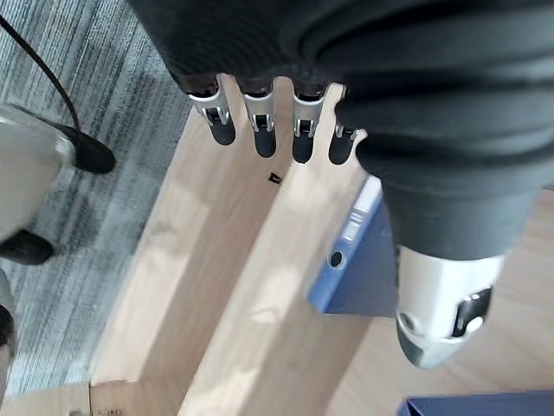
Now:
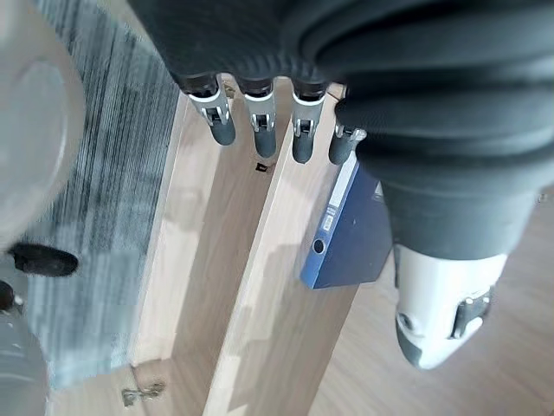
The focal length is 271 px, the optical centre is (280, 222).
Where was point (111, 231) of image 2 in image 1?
[99, 223]
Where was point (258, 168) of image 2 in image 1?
[270, 179]
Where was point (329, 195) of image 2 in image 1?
[354, 199]
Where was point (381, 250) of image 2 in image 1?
hidden
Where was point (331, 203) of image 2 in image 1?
[356, 207]
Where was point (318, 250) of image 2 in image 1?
[334, 265]
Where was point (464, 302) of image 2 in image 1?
on the gripper
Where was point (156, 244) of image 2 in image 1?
[145, 244]
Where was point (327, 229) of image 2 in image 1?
[350, 238]
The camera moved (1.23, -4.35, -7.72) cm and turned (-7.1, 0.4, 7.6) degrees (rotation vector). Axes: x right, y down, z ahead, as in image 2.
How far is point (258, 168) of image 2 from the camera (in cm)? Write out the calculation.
Match in image 1: (270, 179)
Lens distortion: small
Corrected for the turn = (270, 179) rotated by (7.1, -0.4, -7.6) degrees = (260, 146)
Parallax in y = 146 − 168 = -22 px
Pixels from centre = 146 − 222 = -76 px
Depth = (focal length × move down − pixels from centre × move ahead) ÷ parallax = (271 × (-4.35) − (-76) × (-7.72)) ÷ (-22) = (-1178.85 − 586.72) ÷ (-22) = -1765.57 ÷ (-22) = 80.3 cm
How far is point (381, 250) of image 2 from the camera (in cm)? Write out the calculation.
Match in image 1: hidden, so can't triangulate
Depth by eye ≈ 53.4 cm
